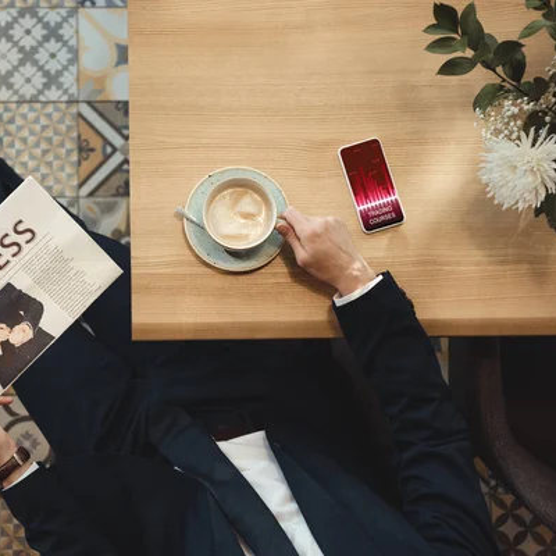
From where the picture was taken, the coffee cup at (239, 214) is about 1.56 metres away.
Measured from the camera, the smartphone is 1.56 metres away.
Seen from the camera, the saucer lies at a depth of 1.55 metres.
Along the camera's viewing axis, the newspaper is 1.71 metres out.
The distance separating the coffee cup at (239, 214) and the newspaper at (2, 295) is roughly 0.42 metres.
